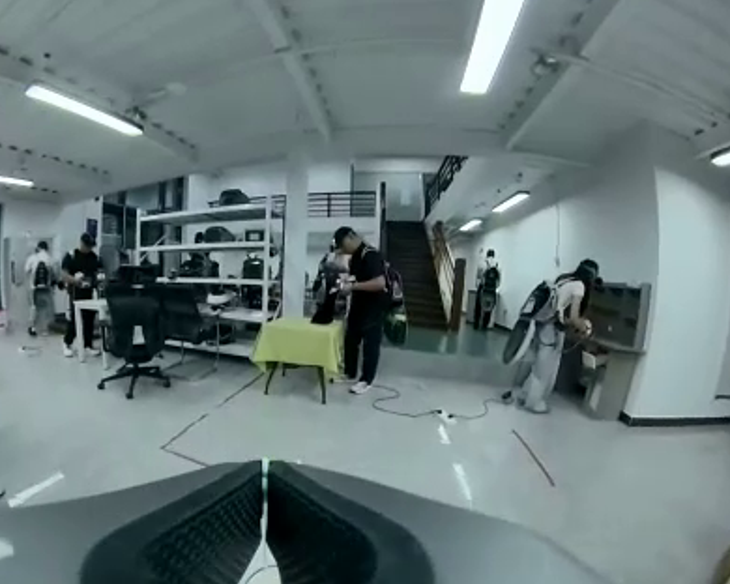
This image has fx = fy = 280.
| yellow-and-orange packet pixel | Not visible |
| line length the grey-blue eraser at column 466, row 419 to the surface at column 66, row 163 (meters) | Not in frame |
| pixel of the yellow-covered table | column 300, row 345 |
